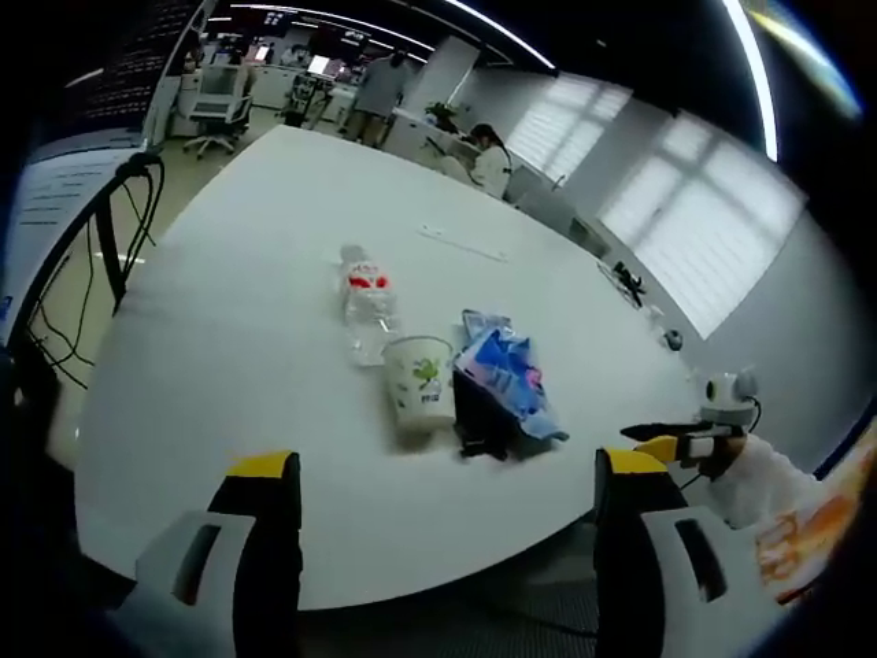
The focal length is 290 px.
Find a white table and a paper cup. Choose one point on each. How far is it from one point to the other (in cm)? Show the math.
White table: at (247, 343), depth ≈ 24.6 cm
Paper cup: at (418, 387), depth ≈ 25.6 cm
Offset across the image ≈ 18.3 cm
Depth offset = 25.6 − 24.6 = 1.0 cm
Total distance = √(offset across the image² + depth offset²) = √(18.3² + 1.0²) = 18.3 cm
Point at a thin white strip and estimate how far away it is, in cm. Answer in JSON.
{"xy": [466, 244], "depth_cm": 67.4}
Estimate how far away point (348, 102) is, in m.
2.276
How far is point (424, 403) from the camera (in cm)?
25.0
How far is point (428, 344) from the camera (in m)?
0.283
